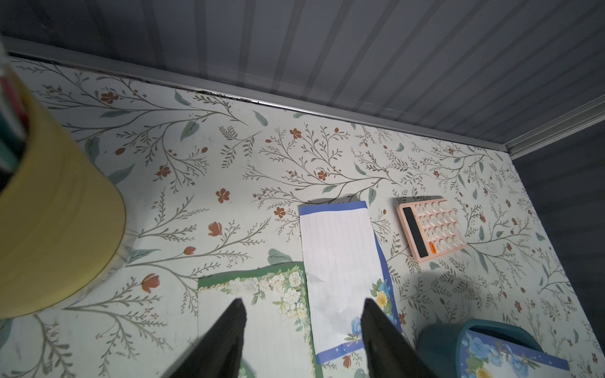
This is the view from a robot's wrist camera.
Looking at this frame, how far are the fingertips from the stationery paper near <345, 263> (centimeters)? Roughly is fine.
19 centimeters
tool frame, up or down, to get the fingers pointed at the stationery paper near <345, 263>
down
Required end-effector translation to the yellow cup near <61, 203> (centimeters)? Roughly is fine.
12 centimeters left, then 3 centimeters up, then 3 centimeters forward
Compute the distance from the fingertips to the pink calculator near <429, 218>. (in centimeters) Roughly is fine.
34 centimeters
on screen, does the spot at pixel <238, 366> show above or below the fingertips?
below
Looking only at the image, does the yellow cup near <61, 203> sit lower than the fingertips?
no
